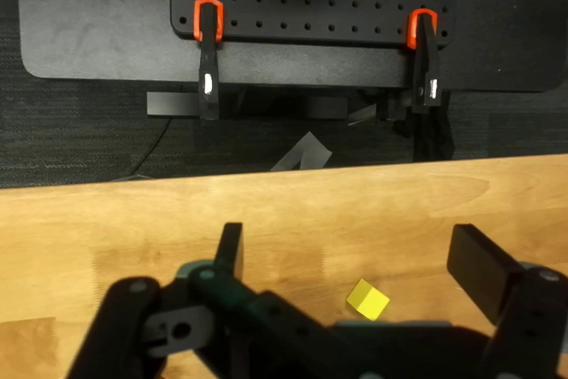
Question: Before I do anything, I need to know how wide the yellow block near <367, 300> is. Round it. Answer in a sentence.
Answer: I'd estimate 4 cm.

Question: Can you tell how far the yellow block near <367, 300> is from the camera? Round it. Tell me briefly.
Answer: Somewhere near 46 cm.

